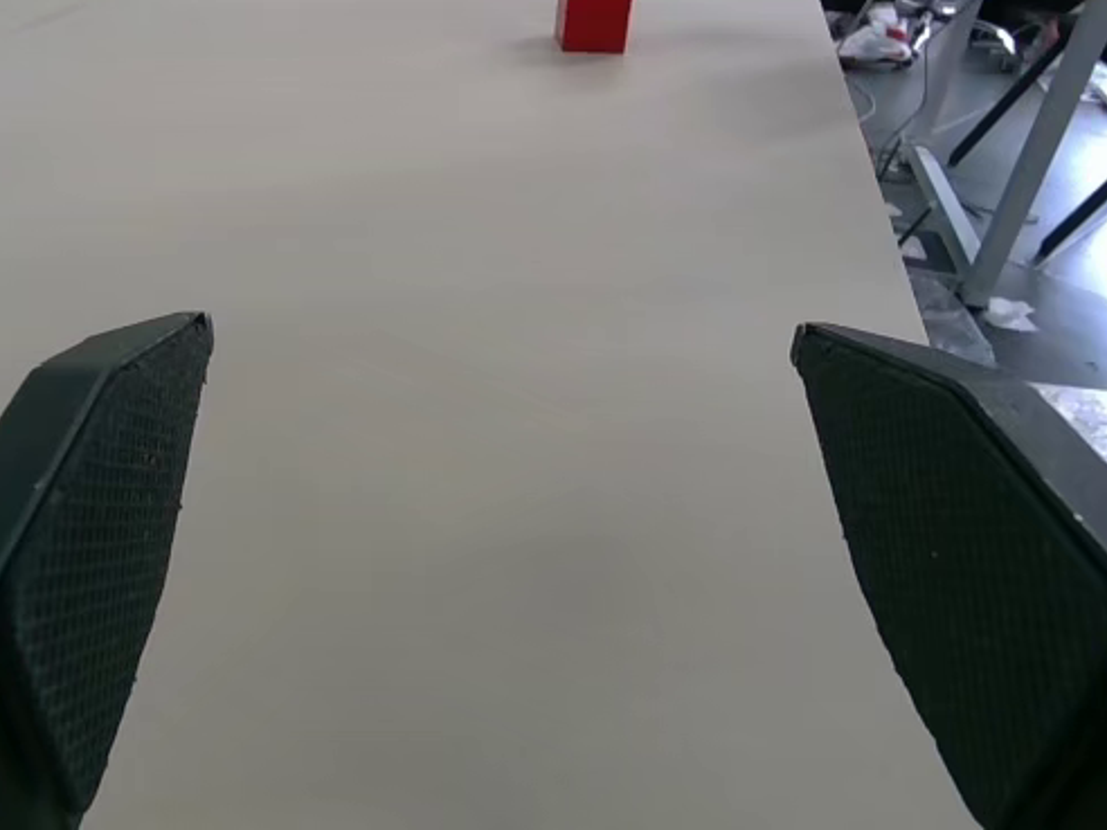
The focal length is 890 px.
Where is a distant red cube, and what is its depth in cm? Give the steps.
Position in the image: (597, 1)
Endpoints: (558, 0), (630, 4)
Apparent size = √((630 - 558)² + (4 - 0)²) = 72 px
Actual size ≈ 3.4 cm
Depth = focal length × actual size / apparent size = 890 × 3.4 / 72 = 42.0 cm
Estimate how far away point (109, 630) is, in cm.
7.1
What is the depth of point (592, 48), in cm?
43.3
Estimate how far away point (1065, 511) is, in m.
0.062
